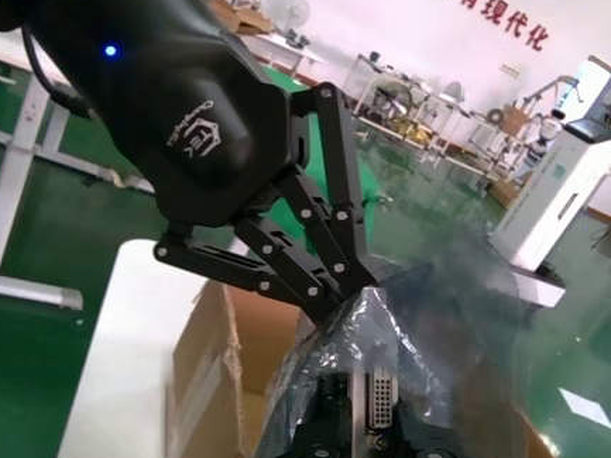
In camera coordinates, the surface at 151,403 has a depth of 1.9 feet.
The direct distance between the surface at 442,120 and the surface at 273,350 works out to 19.2 feet.
Measured from the camera, the surface at 442,120 is 20.0 feet away.
Of the surface at 323,278 and the surface at 105,209, the more remote from the camera is the surface at 105,209.
Relative to the camera, the surface at 273,350 sits at a depth of 2.0 feet.
The distance of the surface at 105,209 from the surface at 83,165 is about 1.0 feet.
Going straight from the surface at 323,278 to the surface at 415,27 covers 20.3 feet.
From the viewpoint of this photo, the surface at 415,27 is 19.3 feet away.
